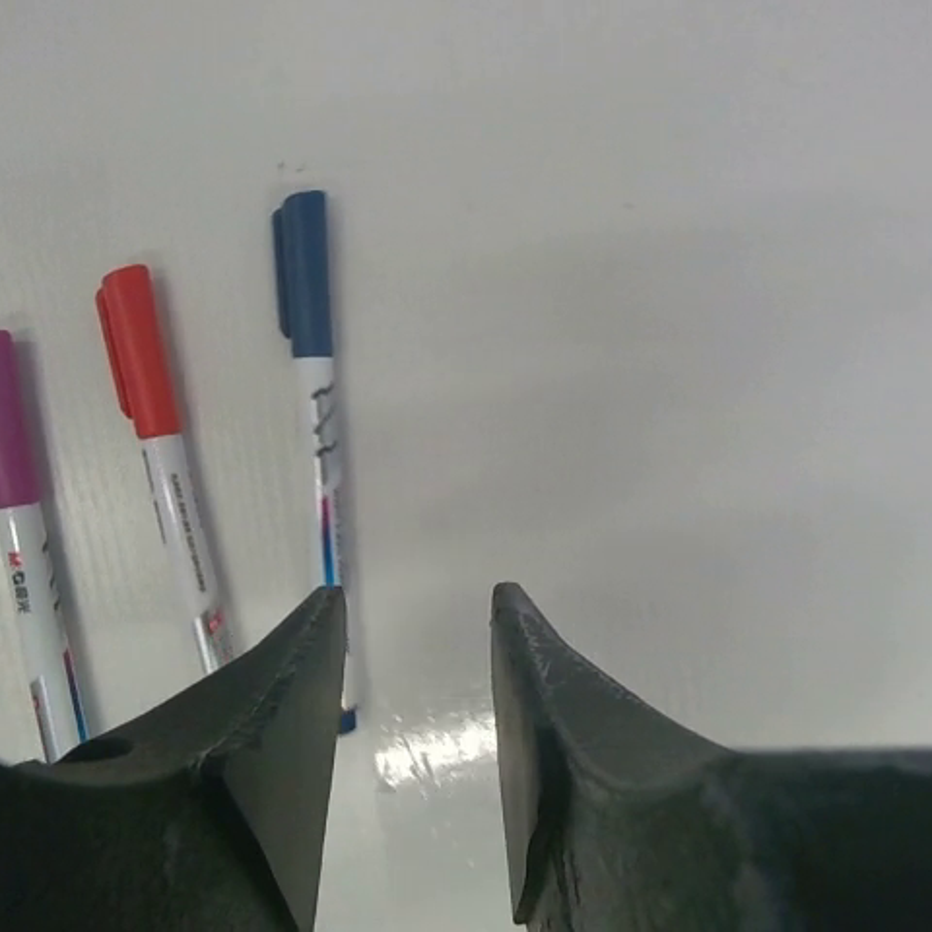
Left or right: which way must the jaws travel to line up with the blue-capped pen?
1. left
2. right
1
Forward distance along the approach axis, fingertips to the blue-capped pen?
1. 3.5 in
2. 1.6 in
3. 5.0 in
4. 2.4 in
1
